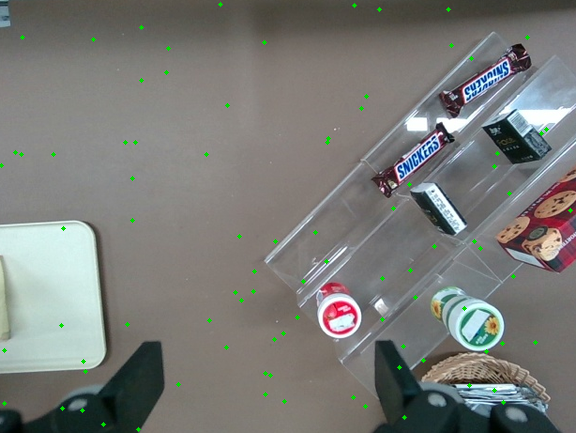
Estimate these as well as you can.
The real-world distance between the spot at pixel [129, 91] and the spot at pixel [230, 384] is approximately 51.6 centimetres.
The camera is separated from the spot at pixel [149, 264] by 62.9 centimetres.
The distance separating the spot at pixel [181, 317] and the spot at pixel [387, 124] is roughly 47.4 centimetres.
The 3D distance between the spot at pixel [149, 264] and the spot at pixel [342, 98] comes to 42.3 centimetres.
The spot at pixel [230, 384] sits 64.4 centimetres from the camera.
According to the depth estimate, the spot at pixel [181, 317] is 63.6 centimetres from the camera.
